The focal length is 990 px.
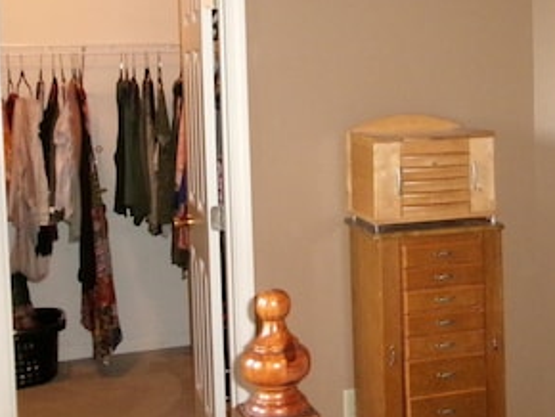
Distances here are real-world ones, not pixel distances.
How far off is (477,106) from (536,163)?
313 millimetres

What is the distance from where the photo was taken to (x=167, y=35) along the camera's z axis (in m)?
5.33

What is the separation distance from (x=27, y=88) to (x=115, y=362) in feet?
4.83

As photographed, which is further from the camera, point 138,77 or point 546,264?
point 138,77

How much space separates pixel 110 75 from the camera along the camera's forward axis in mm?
5281

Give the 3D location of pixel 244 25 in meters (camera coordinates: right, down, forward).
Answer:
(-0.11, -0.60, 3.25)

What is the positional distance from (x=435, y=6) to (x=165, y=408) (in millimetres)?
2250

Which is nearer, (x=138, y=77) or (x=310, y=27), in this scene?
(x=310, y=27)

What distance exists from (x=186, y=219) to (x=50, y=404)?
1.26 m

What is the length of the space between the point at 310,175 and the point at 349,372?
2.32 feet

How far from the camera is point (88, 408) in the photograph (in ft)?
15.3

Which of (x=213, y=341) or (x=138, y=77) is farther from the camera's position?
(x=138, y=77)

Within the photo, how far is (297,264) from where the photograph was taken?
3413 millimetres

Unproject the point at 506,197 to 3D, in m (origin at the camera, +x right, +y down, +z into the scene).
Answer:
(0.83, -0.04, 3.54)

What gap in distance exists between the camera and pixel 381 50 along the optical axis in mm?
3389

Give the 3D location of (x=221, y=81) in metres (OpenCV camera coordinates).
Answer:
(-0.19, -0.42, 3.31)

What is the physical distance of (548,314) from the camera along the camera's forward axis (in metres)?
3.60

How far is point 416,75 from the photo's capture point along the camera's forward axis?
3425 mm

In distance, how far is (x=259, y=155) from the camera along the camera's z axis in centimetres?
334

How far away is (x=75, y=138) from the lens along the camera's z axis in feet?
16.4

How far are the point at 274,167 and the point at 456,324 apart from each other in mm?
798
